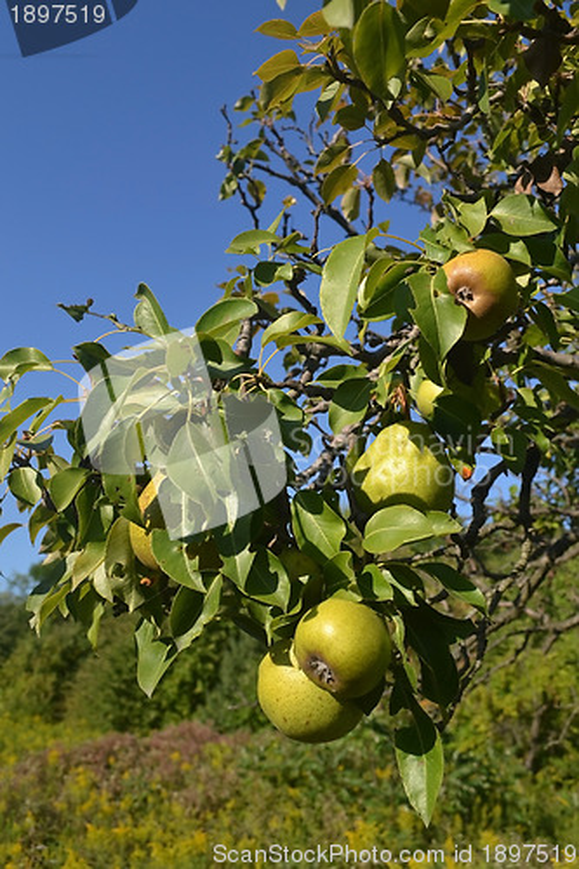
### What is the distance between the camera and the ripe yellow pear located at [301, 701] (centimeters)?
roughly 66.6 cm

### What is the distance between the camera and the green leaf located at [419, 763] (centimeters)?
roughly 66.8 cm

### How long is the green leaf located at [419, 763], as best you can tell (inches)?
roughly 2.9 in

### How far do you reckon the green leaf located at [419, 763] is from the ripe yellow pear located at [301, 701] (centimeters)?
roughly 8.1 cm

